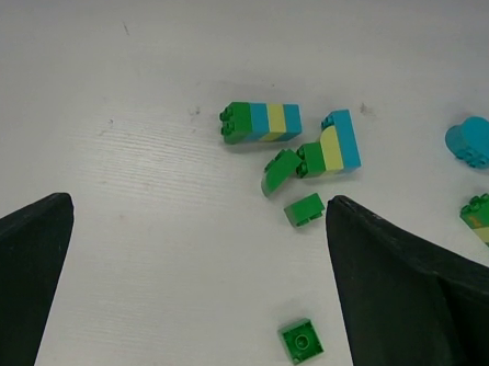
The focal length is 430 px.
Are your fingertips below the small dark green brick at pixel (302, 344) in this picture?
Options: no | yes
no
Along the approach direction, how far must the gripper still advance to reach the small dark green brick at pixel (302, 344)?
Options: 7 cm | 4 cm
4 cm
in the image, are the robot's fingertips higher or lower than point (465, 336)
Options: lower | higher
higher
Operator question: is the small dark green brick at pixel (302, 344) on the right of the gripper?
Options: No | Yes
Yes
